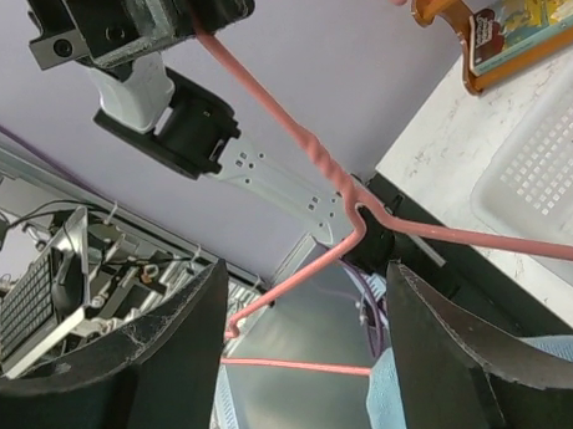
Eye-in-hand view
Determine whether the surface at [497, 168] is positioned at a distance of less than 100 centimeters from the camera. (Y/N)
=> Y
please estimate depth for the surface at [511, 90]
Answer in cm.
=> 72 centimeters
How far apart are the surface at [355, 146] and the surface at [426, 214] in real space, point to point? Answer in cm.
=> 27 centimeters
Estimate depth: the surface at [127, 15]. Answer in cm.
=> 16 centimeters
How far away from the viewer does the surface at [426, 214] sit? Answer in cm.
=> 75 centimeters
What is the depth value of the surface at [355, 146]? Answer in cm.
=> 97 centimeters
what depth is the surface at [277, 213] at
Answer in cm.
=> 97 centimeters
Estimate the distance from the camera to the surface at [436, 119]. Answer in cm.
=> 84 centimeters
